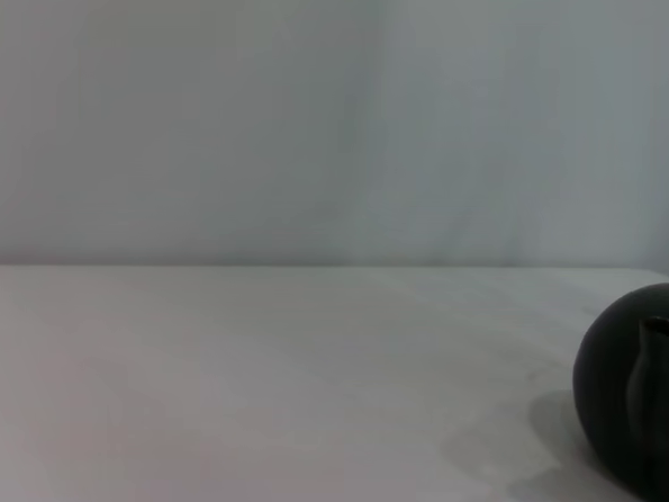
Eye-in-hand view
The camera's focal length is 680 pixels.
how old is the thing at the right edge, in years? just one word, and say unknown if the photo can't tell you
unknown

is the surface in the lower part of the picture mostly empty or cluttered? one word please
empty

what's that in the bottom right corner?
a dark, rounded object, partly cut off

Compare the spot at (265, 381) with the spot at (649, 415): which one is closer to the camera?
spot at (649, 415)

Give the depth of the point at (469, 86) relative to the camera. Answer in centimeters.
52

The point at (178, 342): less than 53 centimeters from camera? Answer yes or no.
yes

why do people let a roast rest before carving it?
resting lets the juices settle back into the meat so fewer run out when you cut it.

